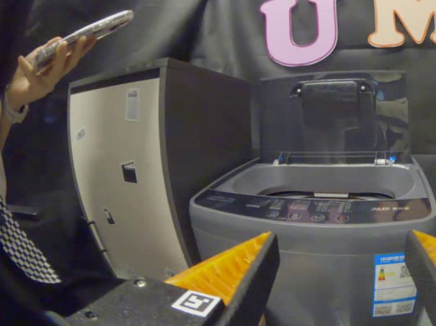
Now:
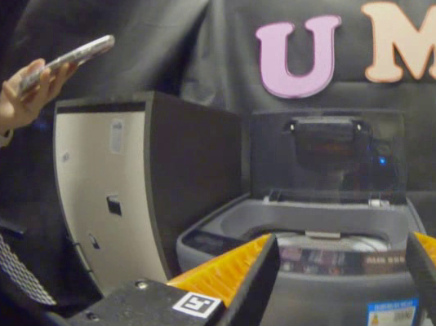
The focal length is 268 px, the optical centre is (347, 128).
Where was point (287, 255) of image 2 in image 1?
[297, 205]
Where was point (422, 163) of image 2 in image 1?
[427, 127]
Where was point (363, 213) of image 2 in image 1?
[370, 171]
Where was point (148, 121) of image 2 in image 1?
[162, 86]
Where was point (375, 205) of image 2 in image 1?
[380, 163]
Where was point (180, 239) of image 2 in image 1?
[193, 199]
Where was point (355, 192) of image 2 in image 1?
[361, 152]
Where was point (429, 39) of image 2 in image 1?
[429, 7]
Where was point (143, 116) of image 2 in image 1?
[158, 82]
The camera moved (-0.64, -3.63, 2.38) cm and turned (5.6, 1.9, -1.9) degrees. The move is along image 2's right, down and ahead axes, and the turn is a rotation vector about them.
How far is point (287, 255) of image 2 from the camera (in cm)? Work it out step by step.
In image 1: (297, 205)
Lens distortion: too large to triangulate
Depth ~ 29.3 cm
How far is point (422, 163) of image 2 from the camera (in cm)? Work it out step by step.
In image 1: (427, 127)
Lens distortion: too large to triangulate
Depth ~ 72.4 cm
